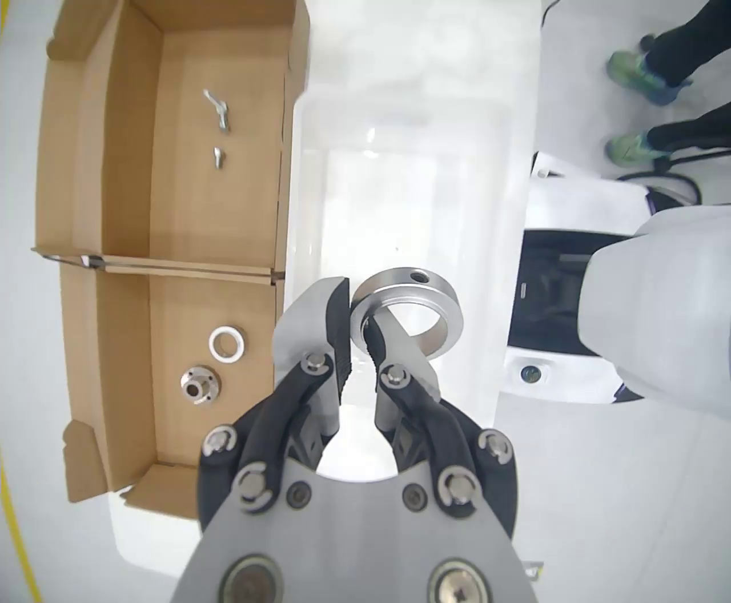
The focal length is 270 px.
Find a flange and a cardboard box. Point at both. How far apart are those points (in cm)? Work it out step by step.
Flange: pixel (199, 387), depth ≈ 36.3 cm
Cardboard box: pixel (183, 199), depth ≈ 35.5 cm
Offset in the image plane ≈ 25.3 cm
Depth offset = 36.3 - 35.5 = 0.8 cm
Distance = sqrt(offset in the image plane^2 + depth offset^2) = sqrt(25.3^2 + 0.8^2) = 25.3 cm
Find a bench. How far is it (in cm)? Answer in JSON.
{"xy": [418, 51], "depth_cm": 31.5}
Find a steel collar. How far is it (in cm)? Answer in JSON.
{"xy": [393, 288], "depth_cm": 11.7}
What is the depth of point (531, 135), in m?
0.317
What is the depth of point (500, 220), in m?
0.333
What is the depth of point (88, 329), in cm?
34.0
